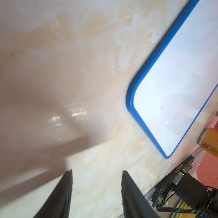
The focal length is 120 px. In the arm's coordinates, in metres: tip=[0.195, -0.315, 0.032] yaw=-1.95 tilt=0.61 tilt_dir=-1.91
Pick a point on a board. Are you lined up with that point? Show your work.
Board: pixel (189, 75)
Going straight down, the gripper lands at: (87, 161)
Error right in the picture ~ 0.147 m
Error up in the picture ~ 0.053 m
Picture right, in the arm's axes = (cos(yaw), sin(yaw)) = (cos(-1.95), sin(-1.95)) = (-0.370, -0.929)
Picture up, in the arm's axes = (-sin(yaw), cos(yaw)) = (0.929, -0.370)
Move = error right * picture right + error up * picture up = 0.147 * (-0.370, -0.929) + 0.053 * (0.929, -0.370) = (-0.005, -0.156) m
Target = tip + move = (0.195, -0.315) + (-0.005, -0.156) = (0.190, -0.471) m
Length of the move = sqrt((-0.005)**2 + (-0.156)**2) = 0.156 m
Lined up (within 0.02 m)? 0.156 >= 0.02, so no
